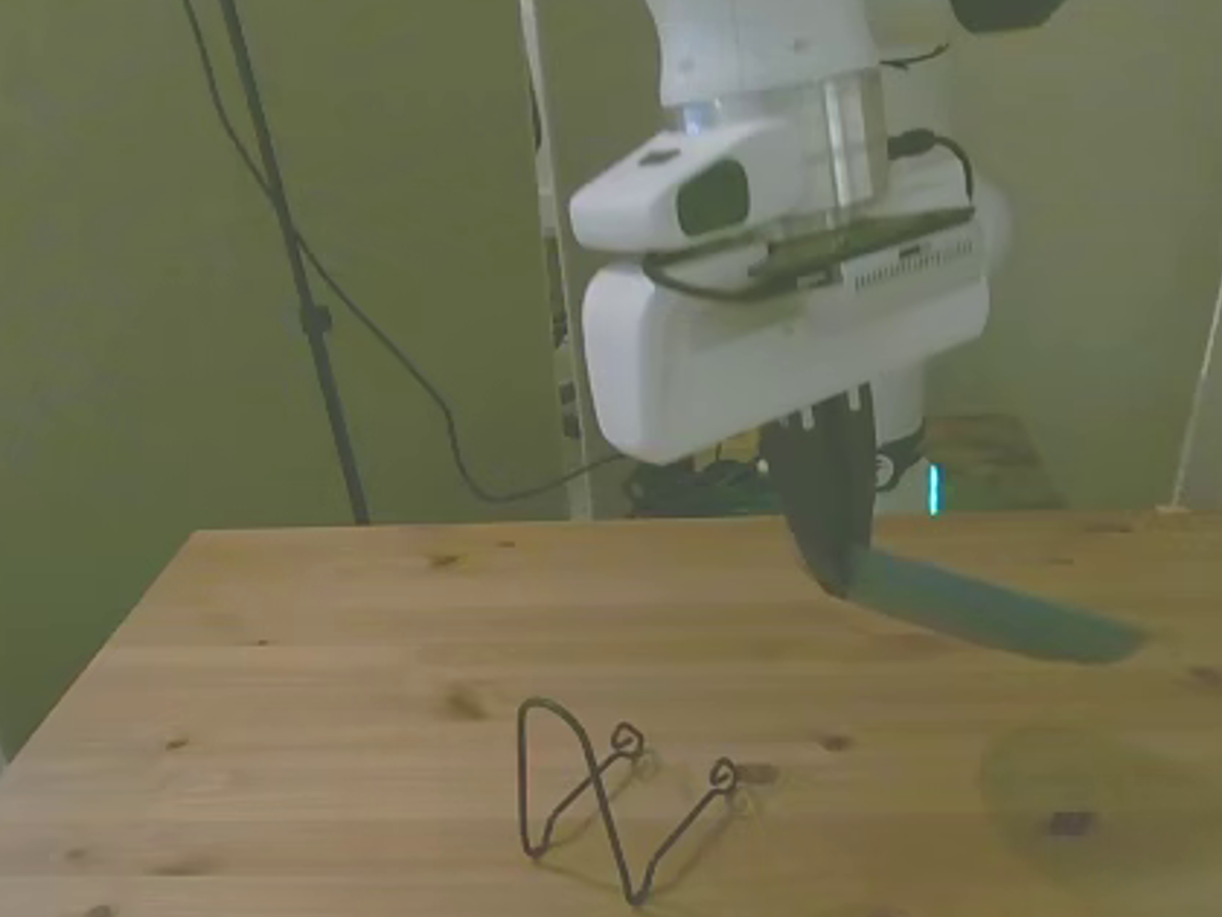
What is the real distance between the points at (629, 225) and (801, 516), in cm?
16.4
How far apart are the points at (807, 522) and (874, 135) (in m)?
0.166
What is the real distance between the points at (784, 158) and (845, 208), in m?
0.042
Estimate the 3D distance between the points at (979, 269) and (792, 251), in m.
0.116
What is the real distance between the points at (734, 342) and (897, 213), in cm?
9.8
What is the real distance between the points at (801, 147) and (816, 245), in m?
0.041
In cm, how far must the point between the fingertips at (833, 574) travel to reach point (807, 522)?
3.5
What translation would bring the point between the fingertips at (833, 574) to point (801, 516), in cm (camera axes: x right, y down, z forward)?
-1.7, -2.6, -2.0
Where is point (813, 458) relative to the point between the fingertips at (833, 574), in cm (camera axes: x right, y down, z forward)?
-1.4, -5.0, -4.1
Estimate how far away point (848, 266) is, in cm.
48.0
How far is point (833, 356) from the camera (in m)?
0.485
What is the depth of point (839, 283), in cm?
48.0
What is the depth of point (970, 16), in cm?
47.7
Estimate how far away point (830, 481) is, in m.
0.512
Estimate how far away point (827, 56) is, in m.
0.414
